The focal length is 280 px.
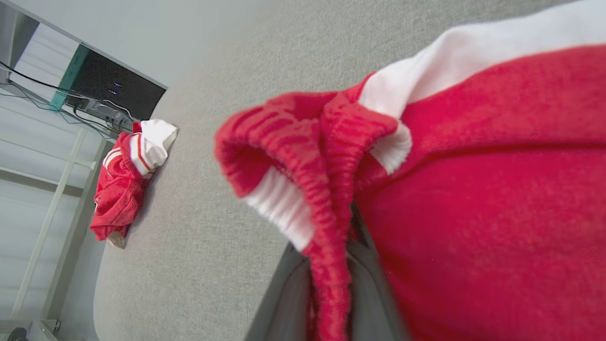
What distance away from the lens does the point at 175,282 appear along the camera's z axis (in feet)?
0.83

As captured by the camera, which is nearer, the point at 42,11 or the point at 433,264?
the point at 433,264

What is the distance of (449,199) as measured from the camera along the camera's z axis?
0.335 feet

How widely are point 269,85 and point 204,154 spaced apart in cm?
10.0

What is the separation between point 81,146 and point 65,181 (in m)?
0.23

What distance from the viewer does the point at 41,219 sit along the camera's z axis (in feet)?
5.08

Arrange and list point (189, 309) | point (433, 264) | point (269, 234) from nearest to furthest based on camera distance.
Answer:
point (433, 264) → point (269, 234) → point (189, 309)

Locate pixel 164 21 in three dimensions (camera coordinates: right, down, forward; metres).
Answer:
(-0.314, -0.337, 0.634)

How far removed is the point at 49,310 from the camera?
1.57 meters

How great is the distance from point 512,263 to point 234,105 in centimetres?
25.3

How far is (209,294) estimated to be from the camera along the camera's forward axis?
0.701 ft

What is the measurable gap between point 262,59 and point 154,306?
254 mm

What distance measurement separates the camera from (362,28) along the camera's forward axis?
0.19 metres

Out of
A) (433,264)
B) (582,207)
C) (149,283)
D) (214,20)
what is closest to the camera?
(582,207)

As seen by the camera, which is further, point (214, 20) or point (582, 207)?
point (214, 20)

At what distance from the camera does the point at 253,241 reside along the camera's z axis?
0.637ft

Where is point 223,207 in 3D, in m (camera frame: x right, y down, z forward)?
(-0.063, 0.030, 0.232)

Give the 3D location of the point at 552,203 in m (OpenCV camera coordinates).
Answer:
(0.080, 0.011, 0.082)

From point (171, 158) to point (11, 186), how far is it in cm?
171.5

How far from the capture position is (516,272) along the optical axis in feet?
0.28

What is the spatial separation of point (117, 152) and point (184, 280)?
20.4cm

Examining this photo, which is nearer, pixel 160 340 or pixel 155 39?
pixel 160 340

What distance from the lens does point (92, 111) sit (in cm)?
106.4
